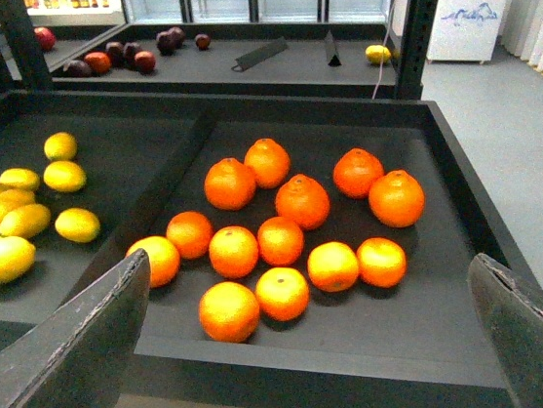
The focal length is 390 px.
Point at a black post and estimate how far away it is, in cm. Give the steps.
Pixel: (418, 19)
Opposite edges: (408, 16), (433, 21)
Size in the image = √((433 - 408)² + (21 - 16)²) = 25 px
Actual size ≈ 6.3 cm
Depth = focal length × actual size / size in the image = 390 × 6.3 / 25 = 98.3 cm
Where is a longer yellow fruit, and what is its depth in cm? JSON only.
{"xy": [1, 260], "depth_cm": 58.1}
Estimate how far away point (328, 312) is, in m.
0.548
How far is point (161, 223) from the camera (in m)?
0.739
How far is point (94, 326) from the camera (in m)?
0.074
